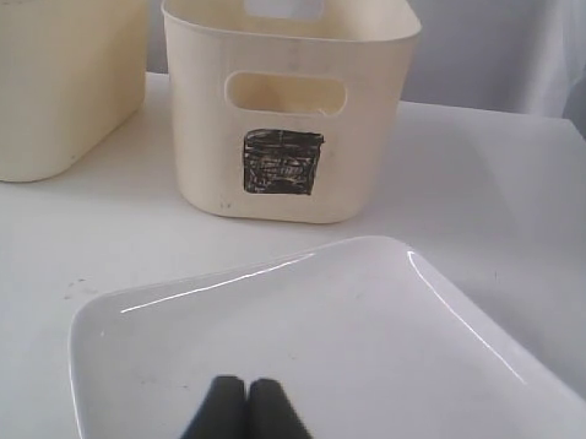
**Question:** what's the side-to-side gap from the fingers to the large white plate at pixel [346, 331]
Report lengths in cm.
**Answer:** Right 6.5 cm.

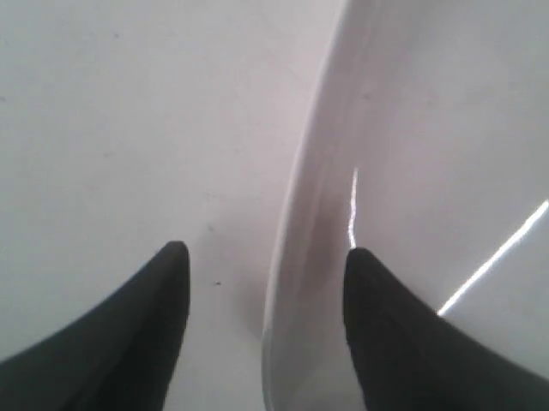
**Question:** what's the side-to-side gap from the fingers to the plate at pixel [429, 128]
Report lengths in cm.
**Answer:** Right 5.4 cm.

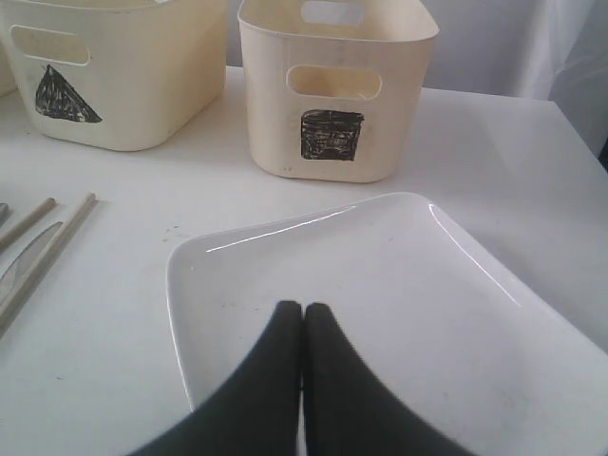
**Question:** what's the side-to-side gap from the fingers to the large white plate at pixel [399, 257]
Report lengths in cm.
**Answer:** Right 8.2 cm.

